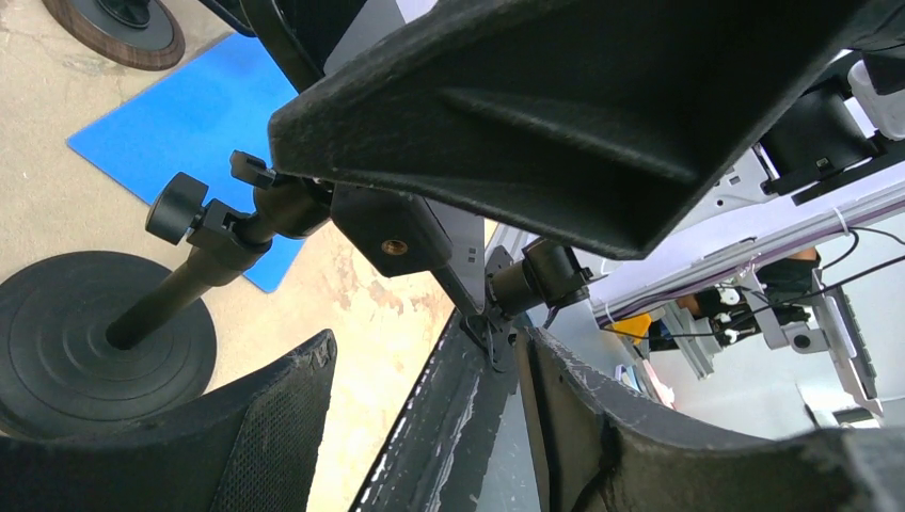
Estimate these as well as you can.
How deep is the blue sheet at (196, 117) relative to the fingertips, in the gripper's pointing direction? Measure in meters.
roughly 0.251 meters
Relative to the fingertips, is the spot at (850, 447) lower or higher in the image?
lower
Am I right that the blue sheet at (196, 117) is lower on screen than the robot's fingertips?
no
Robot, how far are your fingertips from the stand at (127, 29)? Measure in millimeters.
roughly 372 millimeters
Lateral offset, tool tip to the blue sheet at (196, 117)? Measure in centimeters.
left 20.4 centimeters
